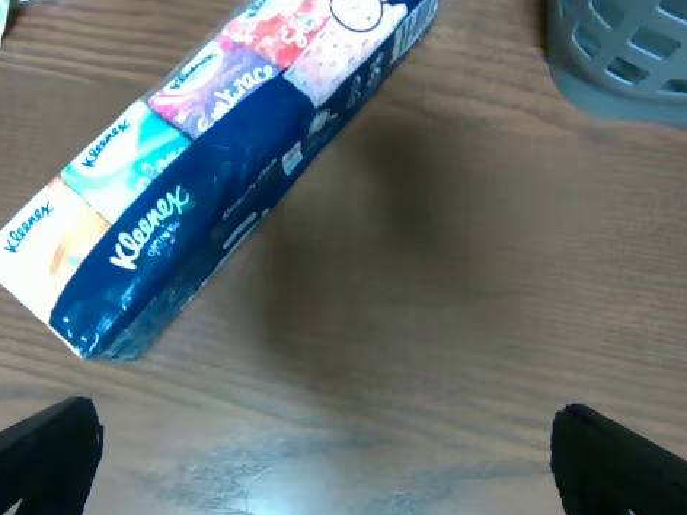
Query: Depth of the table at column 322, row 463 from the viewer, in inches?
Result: 9.5
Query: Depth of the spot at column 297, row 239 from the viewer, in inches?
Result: 10.6
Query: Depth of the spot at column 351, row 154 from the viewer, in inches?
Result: 11.2
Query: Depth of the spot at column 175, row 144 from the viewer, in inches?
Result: 8.5
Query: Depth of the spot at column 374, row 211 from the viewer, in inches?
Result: 10.8
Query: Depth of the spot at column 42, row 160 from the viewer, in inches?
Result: 11.0
